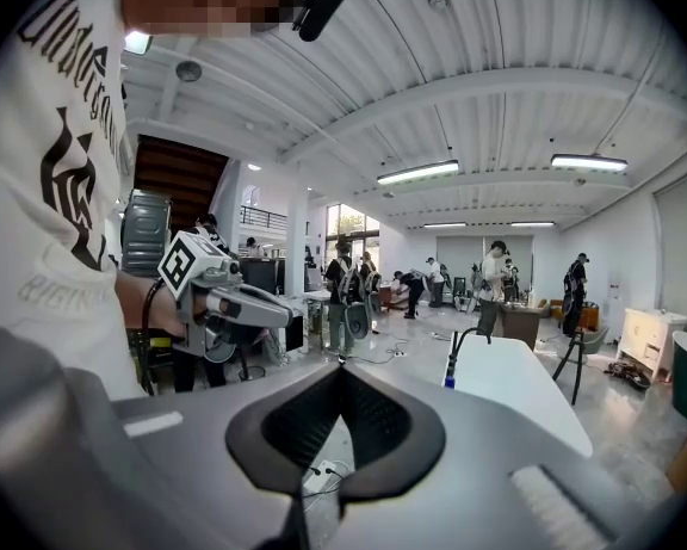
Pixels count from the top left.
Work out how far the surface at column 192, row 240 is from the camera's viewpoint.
0.20 m
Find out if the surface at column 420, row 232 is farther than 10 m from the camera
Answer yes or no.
no
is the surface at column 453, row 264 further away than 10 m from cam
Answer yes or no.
no
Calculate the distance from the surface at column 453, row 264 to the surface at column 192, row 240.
6.32 m
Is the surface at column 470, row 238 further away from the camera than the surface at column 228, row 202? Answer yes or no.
yes
